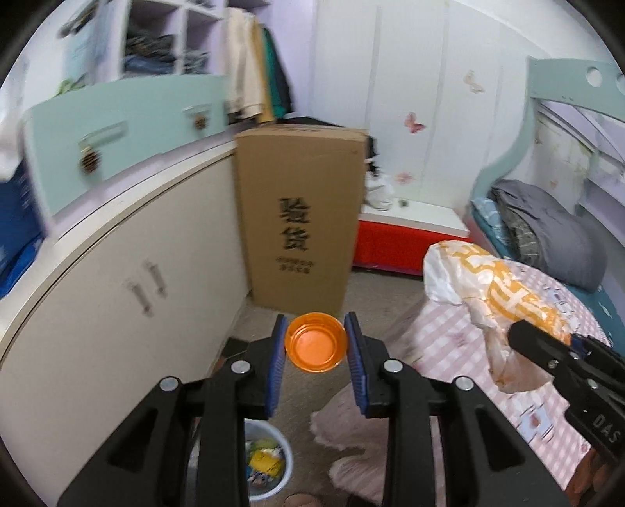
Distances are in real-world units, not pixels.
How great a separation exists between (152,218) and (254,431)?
25.58 inches

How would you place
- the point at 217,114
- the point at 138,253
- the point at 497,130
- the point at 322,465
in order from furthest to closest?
the point at 497,130 > the point at 217,114 > the point at 322,465 > the point at 138,253

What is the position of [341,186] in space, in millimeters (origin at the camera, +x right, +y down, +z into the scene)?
(86, -239, 749)

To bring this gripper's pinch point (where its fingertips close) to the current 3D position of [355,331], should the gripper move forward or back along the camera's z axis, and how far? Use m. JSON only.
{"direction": "back", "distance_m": 0.028}

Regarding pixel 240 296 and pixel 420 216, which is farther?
pixel 420 216

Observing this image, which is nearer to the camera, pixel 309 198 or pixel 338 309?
pixel 309 198

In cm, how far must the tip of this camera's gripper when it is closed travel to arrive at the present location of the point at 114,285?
47.0

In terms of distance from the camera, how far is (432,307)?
11.64 inches

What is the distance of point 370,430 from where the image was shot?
320mm

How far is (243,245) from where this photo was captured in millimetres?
1004

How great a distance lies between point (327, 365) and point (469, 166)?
1.588 meters

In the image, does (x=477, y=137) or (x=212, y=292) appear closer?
(x=212, y=292)

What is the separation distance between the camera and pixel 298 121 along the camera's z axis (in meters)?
1.079

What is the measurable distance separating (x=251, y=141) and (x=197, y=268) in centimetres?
44.2

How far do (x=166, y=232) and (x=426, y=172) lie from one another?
4.579 feet

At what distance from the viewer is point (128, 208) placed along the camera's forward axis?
0.375 metres

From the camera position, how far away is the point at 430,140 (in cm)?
117.3

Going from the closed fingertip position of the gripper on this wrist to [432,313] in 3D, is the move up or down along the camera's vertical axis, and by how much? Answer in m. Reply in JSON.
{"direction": "down", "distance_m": 0.036}

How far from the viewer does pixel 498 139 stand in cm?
102.6

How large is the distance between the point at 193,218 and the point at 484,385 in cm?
73.9

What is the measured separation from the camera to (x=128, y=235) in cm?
39.0

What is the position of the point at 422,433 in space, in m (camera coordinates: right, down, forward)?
(0.029, 0.047, 0.047)

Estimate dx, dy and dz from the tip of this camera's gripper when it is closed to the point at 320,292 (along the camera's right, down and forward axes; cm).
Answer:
(2.6, 10.5, 92.0)

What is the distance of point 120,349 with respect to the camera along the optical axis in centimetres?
37.4

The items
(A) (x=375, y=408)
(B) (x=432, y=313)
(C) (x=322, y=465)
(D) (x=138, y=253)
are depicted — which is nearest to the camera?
(A) (x=375, y=408)

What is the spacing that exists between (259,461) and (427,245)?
1.255 metres

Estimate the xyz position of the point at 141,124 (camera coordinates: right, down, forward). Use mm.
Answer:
(-435, -343, 414)
